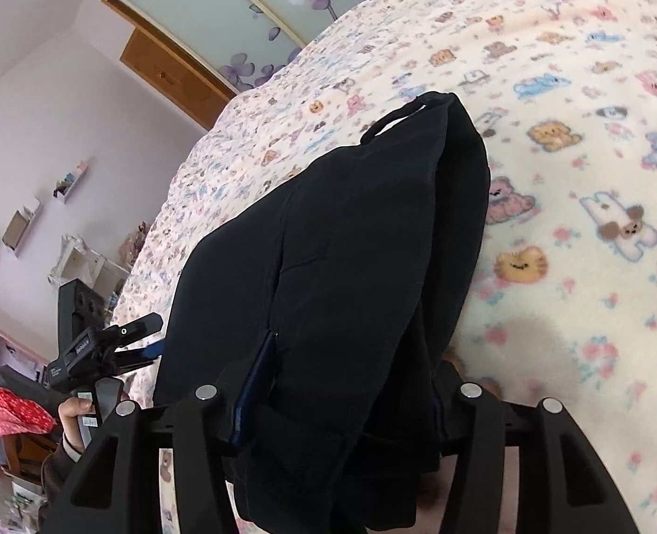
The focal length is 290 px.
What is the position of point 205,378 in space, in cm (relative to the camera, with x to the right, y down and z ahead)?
(-10.8, 9.7, 22.4)

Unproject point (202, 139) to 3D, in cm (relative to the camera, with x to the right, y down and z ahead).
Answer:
(-53.1, -52.9, 104.1)

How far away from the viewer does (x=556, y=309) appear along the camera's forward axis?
0.098 metres

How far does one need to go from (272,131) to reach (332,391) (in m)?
0.519

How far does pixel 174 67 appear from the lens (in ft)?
7.482

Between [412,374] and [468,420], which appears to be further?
[412,374]

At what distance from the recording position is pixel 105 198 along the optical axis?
207.9cm

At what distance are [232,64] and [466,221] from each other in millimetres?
2551

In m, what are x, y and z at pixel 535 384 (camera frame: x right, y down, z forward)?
(0.085, 0.050, 0.090)

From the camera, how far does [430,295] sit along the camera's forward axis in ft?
0.425

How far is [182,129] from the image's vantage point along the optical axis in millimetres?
2915

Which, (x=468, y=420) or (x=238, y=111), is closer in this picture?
(x=468, y=420)

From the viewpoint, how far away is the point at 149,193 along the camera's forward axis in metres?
2.468

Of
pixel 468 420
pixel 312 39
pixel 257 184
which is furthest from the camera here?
pixel 312 39

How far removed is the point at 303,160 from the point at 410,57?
8.13 inches

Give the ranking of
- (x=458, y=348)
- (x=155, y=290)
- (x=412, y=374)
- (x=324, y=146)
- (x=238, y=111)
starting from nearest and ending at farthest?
(x=412, y=374) → (x=458, y=348) → (x=324, y=146) → (x=155, y=290) → (x=238, y=111)

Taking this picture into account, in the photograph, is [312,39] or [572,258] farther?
[312,39]

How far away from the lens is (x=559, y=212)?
4.47 inches

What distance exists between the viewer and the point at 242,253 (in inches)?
10.56

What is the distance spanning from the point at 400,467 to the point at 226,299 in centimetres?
21.6

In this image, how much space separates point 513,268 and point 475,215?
0.113 feet

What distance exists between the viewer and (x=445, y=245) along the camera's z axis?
0.440ft

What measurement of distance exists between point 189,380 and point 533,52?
0.465m
